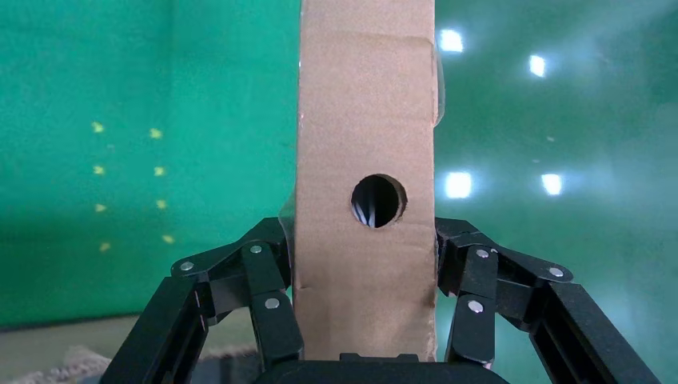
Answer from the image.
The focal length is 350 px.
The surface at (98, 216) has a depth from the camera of 0.470 m.
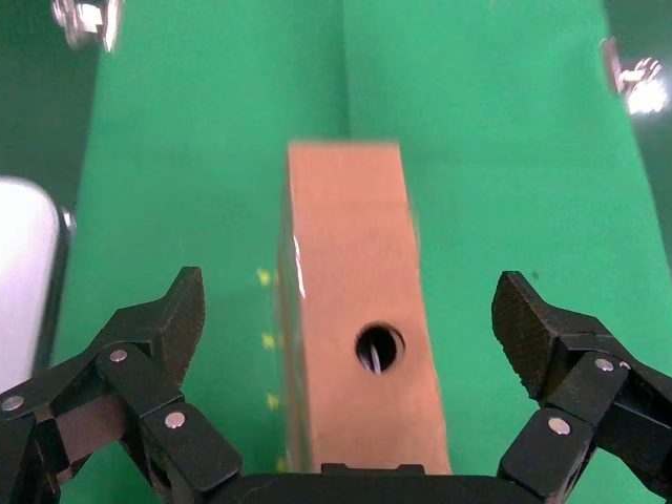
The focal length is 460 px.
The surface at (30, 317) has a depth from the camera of 0.401 m.
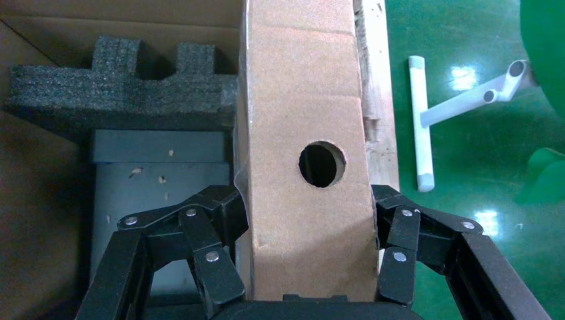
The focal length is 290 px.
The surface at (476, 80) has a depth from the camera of 1.224 m.
